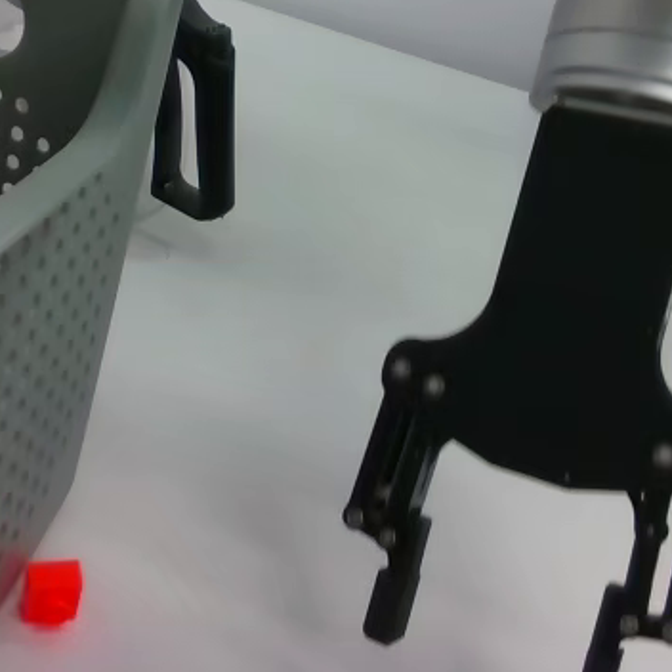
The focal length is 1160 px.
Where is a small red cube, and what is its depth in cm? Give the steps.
Location: (52, 592)
Endpoints: (50, 558), (50, 629)
Apparent size = 629 - 558 = 71 px
True size ~ 2.0 cm
Depth = focal length * true size / apparent size = 1160 * 2.0 / 71 = 32.7 cm
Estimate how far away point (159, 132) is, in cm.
55.5
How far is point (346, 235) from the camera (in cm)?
61.8
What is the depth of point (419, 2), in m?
0.920
